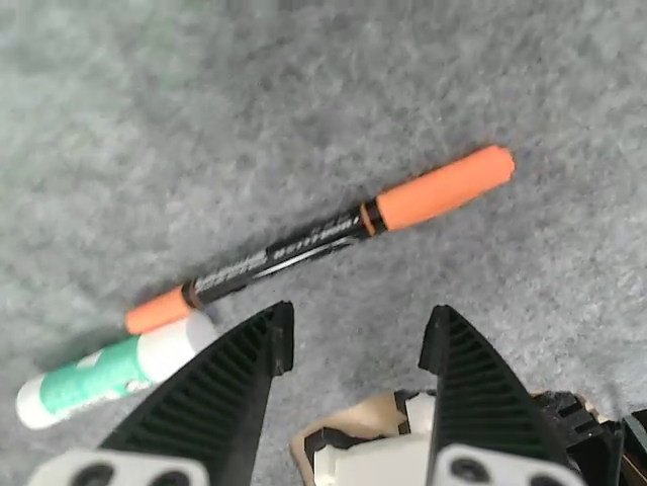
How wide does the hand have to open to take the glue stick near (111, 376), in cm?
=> about 1.8 cm
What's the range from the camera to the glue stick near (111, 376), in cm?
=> about 16.4 cm
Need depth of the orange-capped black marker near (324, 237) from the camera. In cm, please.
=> about 14.8 cm
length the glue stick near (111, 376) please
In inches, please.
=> about 3.3 in
